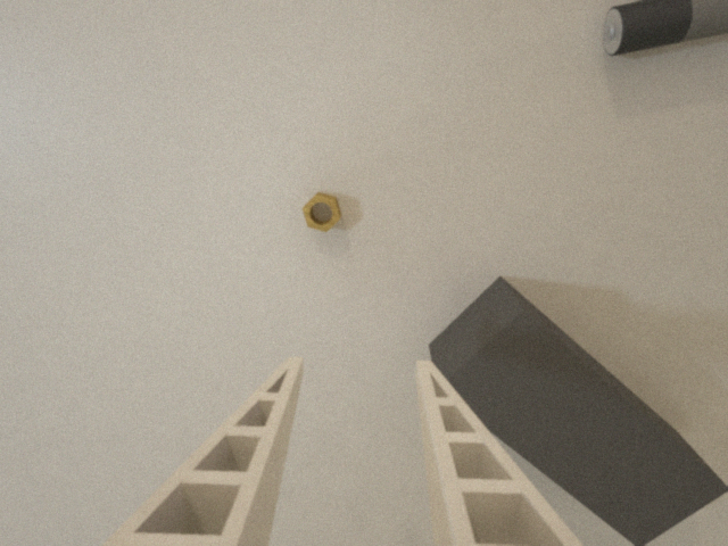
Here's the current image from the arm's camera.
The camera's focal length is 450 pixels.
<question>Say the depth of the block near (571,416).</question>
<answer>160 millimeters</answer>
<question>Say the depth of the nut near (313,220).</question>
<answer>169 millimeters</answer>
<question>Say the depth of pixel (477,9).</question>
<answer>148 millimeters</answer>
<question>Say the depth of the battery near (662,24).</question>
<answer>134 millimeters</answer>
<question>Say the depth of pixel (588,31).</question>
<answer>148 millimeters</answer>
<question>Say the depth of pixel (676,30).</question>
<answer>135 millimeters</answer>
